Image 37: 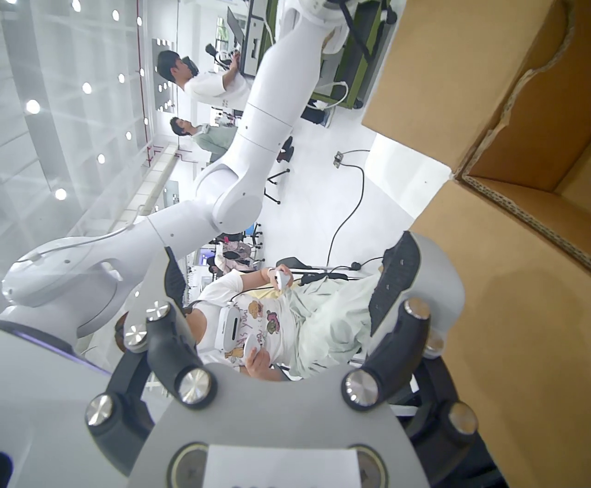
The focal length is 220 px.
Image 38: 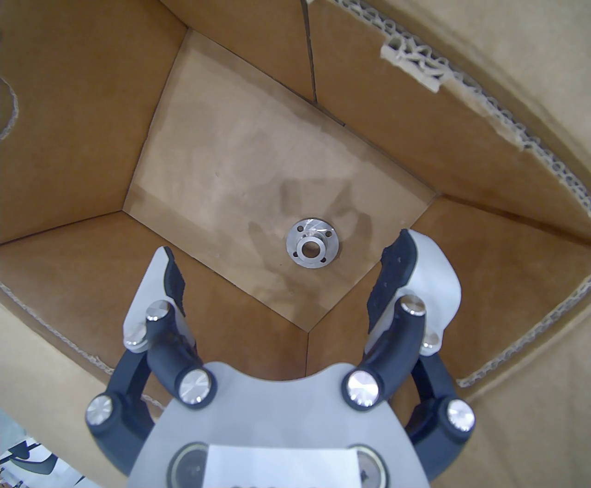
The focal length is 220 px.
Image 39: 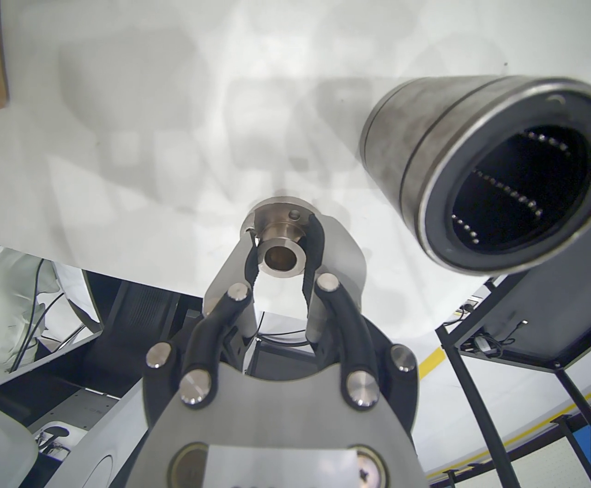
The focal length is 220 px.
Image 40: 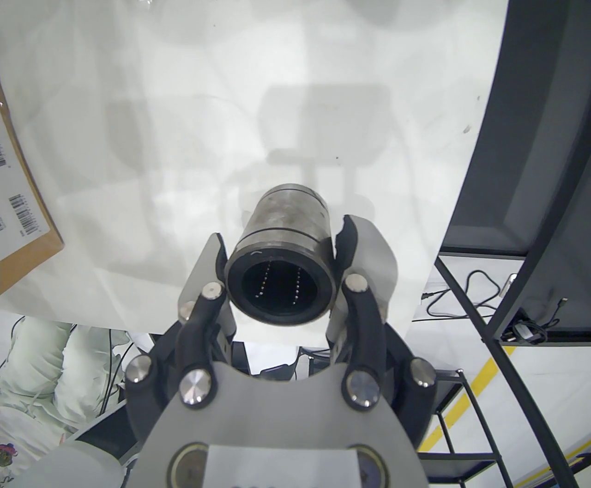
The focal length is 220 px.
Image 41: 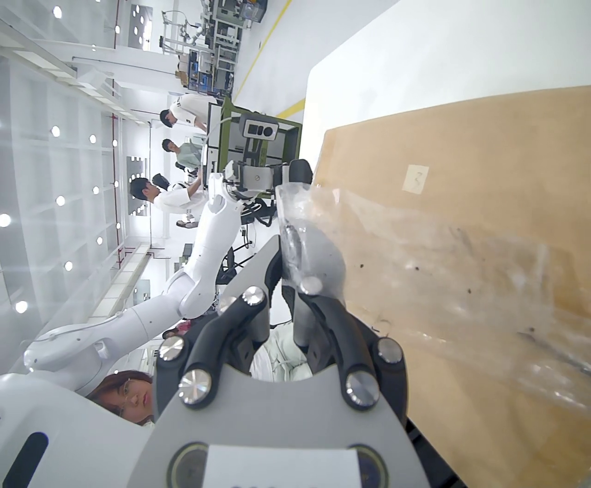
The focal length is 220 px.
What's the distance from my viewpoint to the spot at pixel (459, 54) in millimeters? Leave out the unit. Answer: 272
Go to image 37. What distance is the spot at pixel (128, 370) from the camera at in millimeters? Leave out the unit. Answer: 70
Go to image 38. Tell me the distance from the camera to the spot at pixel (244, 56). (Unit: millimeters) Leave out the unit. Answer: 185
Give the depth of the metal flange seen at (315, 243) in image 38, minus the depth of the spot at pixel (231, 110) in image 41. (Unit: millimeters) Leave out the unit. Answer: -1435
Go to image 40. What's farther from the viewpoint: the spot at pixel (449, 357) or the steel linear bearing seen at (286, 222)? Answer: spot at pixel (449, 357)
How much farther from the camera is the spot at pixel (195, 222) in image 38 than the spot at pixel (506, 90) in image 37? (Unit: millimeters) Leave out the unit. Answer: 115
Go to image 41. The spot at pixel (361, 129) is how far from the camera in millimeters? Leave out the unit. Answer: 223
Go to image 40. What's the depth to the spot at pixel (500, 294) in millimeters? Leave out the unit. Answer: 866
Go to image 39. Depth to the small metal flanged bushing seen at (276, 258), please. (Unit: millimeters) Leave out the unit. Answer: 129
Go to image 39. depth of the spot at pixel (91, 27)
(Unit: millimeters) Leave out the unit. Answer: 89
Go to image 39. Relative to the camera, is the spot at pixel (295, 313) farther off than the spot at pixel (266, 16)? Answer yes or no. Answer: Yes.
